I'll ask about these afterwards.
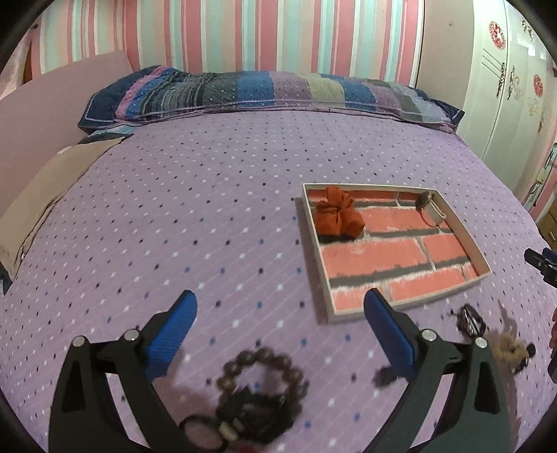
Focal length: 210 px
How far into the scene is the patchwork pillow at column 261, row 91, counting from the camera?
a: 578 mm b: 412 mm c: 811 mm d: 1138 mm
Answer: c
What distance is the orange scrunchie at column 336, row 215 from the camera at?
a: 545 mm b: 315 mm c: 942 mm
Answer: b
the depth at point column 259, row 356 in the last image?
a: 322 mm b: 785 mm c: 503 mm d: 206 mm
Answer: d
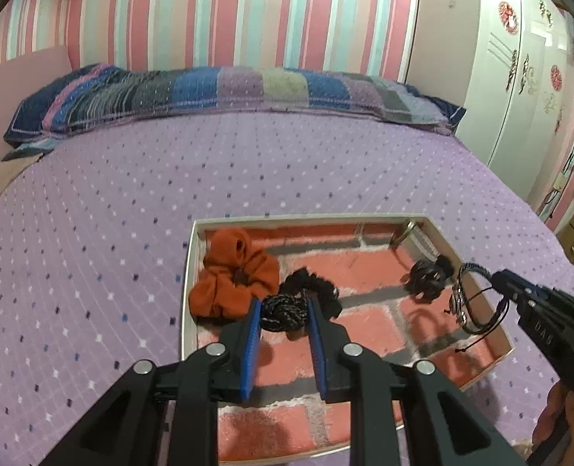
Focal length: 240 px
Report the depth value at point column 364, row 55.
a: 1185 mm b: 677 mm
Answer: a
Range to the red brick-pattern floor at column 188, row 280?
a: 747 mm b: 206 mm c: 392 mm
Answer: b
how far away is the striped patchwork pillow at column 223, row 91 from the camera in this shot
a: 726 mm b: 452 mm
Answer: a
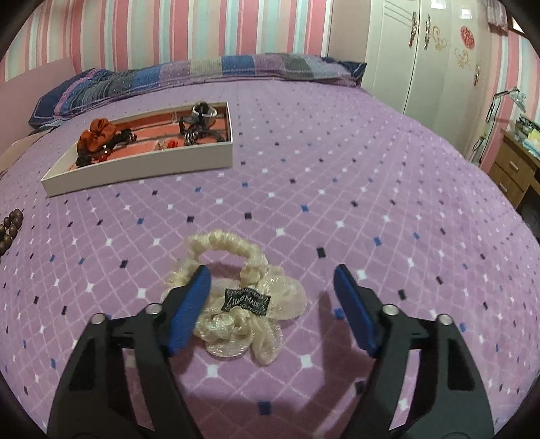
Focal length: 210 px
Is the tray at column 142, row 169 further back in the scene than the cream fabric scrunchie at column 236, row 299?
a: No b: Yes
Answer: b
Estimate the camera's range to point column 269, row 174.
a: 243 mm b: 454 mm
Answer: a
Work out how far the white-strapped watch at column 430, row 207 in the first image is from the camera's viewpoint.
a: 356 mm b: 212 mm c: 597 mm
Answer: a
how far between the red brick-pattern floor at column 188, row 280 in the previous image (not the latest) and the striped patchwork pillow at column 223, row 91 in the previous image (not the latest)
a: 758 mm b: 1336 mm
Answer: a
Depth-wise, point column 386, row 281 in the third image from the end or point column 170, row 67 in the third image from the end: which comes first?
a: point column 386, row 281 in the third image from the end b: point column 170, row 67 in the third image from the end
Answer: a
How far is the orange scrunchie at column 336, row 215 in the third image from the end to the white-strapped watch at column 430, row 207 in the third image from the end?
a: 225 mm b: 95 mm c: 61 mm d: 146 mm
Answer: a
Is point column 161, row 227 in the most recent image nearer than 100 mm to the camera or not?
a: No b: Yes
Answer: a
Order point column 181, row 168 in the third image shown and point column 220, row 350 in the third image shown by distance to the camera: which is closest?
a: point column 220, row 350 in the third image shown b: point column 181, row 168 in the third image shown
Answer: a
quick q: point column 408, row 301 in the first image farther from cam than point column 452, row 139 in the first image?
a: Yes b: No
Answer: b
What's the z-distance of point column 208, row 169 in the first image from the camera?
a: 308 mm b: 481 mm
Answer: b
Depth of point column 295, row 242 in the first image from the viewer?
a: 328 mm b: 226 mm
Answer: a
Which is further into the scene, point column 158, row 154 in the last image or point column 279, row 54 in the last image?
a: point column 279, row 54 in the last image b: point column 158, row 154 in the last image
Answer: a
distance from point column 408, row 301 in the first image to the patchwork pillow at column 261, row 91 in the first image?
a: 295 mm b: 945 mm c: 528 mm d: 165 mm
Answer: b
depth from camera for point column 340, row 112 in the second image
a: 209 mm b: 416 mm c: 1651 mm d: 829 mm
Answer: d
